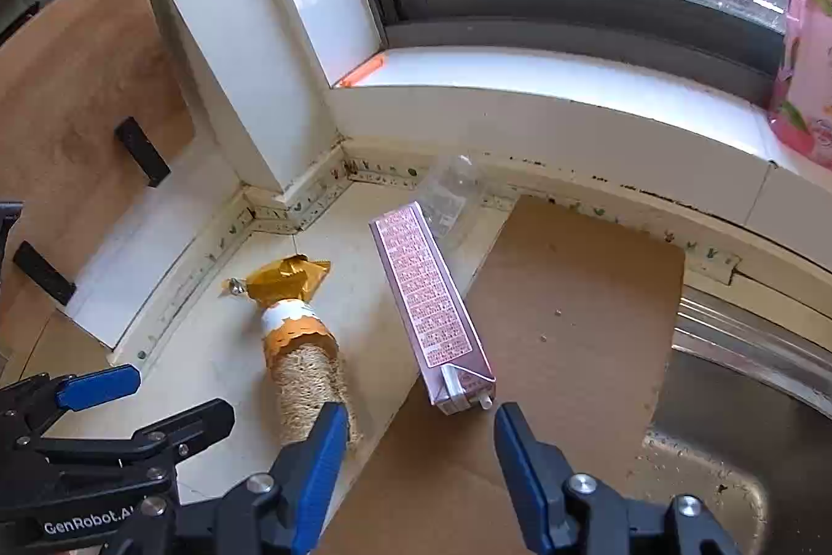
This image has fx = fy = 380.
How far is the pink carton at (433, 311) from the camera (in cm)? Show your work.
True size ≈ 3.7 cm
Edge pixels: (403, 323), (462, 300)
Apparent size = √((462 − 403)² + (323 − 300)²) = 63 px
Depth = focal length × true size ÷ apparent size = 380 × 3.7 ÷ 63 = 22.3 cm
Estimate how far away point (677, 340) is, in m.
0.25
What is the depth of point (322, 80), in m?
0.35
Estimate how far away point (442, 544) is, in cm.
20.2
